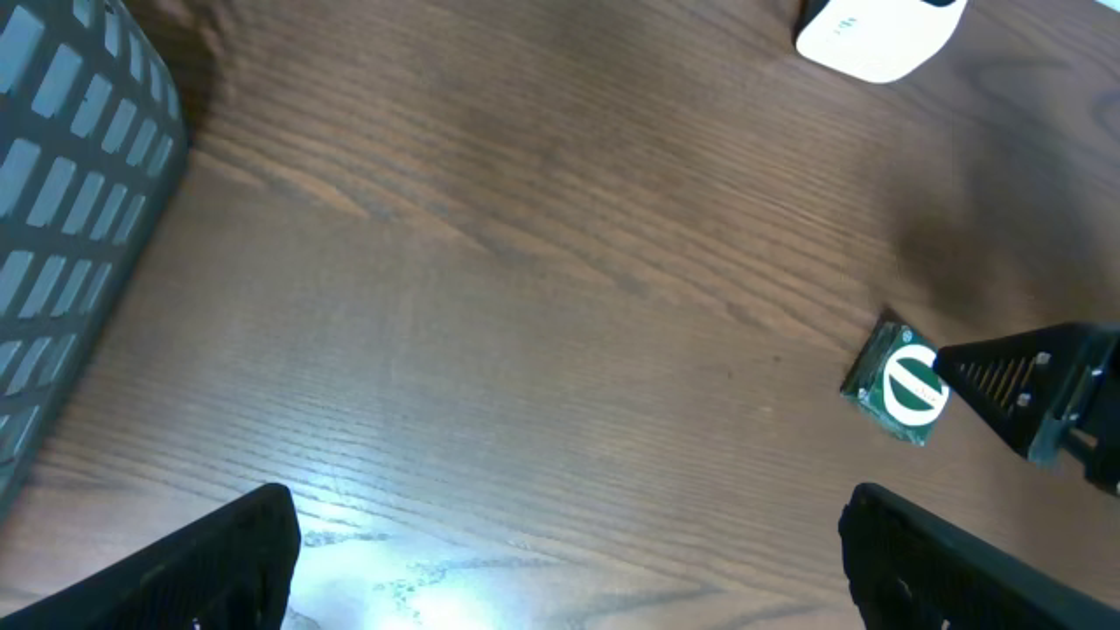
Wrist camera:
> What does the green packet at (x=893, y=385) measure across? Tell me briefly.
I'd say 7 cm.
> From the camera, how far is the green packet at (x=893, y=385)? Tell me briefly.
Depth: 39 cm.
